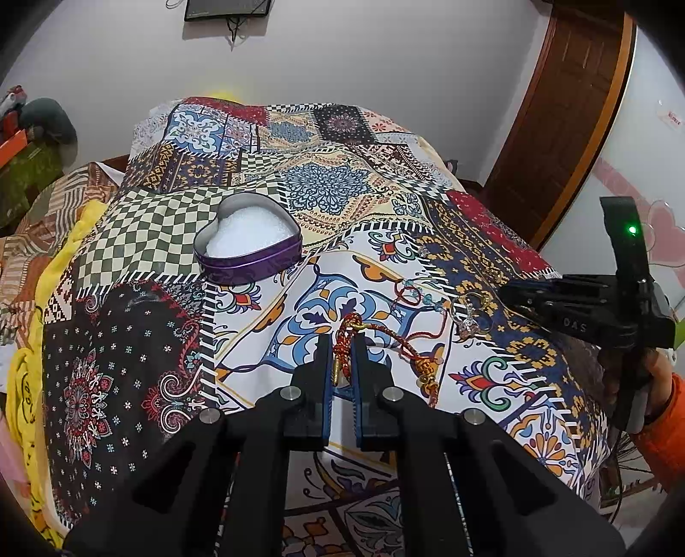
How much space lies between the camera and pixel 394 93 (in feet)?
4.165

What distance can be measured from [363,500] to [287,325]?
4.80 inches

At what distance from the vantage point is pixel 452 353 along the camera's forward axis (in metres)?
0.158

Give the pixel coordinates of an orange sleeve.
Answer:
[659,420]

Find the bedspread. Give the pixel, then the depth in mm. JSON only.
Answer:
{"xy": [141, 240], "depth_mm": 221}

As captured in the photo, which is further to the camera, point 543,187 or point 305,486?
point 543,187

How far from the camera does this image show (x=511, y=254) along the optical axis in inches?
11.69

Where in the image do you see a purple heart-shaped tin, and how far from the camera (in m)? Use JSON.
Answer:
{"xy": [248, 240], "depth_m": 0.231}

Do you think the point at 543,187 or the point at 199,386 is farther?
the point at 543,187

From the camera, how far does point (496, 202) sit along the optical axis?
1.840 metres

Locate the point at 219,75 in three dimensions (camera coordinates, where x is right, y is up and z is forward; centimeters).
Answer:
(-60.4, 98.4, 89.9)

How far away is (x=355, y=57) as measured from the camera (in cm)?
103.7

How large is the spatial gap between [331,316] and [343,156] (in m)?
0.321

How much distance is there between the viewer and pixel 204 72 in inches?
33.53

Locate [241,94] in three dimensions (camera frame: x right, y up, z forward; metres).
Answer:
(-0.516, 0.921, 1.030)

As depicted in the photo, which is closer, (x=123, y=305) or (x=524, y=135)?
(x=123, y=305)

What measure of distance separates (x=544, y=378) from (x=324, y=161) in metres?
0.409

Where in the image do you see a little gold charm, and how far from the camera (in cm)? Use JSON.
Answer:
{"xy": [424, 371], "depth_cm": 14.5}

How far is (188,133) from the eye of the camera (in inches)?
15.71

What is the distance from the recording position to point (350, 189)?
0.333 meters

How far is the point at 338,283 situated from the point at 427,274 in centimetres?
8.1
